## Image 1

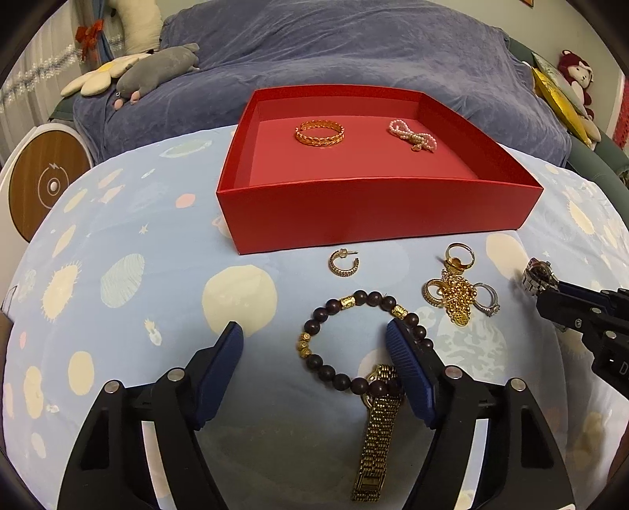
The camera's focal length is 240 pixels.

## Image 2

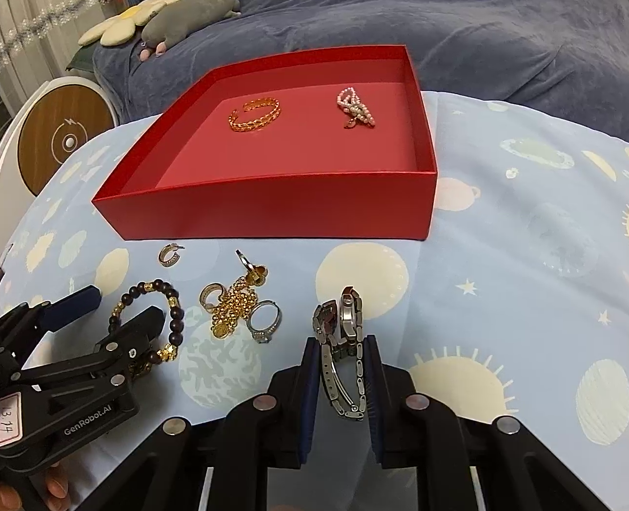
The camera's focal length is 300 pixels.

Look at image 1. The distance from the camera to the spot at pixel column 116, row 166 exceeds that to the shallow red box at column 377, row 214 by thirteen centimetres.
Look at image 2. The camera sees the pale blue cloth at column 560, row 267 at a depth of thirteen centimetres.
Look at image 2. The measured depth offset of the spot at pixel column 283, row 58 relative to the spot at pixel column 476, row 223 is thirteen centimetres.
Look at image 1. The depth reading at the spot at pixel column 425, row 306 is thirteen centimetres.
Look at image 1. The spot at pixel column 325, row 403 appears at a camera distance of ten centimetres.
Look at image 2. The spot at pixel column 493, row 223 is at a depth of sixteen centimetres.
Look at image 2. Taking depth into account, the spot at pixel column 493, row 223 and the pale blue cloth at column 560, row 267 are five centimetres apart.
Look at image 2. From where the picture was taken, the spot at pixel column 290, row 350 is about fourteen centimetres away.
